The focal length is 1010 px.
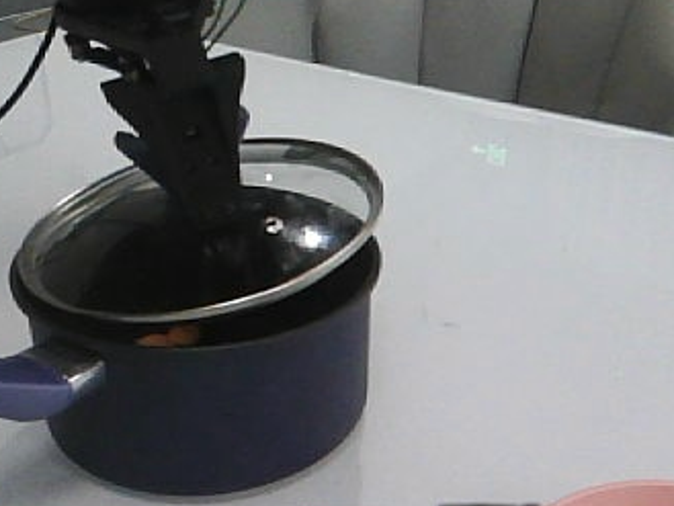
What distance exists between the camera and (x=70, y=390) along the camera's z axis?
0.41m

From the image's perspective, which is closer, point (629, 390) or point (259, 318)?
point (259, 318)

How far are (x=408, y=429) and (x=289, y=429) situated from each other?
0.261 feet

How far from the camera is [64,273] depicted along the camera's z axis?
18.01 inches

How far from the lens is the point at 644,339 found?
0.58 meters

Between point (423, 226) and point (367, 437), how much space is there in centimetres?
25.6

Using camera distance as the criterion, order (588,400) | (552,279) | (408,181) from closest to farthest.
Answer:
(588,400) → (552,279) → (408,181)

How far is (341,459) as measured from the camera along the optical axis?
478mm

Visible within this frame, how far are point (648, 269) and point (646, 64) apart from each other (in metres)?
0.50

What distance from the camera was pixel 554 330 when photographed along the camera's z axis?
0.59m

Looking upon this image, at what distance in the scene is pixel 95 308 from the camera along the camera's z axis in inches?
16.91

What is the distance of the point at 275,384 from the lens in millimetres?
427

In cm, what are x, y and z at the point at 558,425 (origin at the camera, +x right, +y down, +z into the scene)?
(11.3, 8.7, 50.4)

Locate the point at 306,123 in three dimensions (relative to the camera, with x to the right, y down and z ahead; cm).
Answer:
(-2.7, -11.5, 90.9)

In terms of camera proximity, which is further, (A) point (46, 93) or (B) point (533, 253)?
(A) point (46, 93)

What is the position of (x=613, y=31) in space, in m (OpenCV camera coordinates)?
(0.314, -0.251, 1.151)

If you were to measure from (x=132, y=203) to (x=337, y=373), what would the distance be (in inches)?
5.56

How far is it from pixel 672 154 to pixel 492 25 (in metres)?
0.46

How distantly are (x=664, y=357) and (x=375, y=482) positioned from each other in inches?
7.92

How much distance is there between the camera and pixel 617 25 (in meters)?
1.15

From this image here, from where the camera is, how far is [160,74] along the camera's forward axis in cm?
39.9

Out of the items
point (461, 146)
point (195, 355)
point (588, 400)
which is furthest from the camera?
point (461, 146)

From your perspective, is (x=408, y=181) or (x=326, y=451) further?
(x=408, y=181)
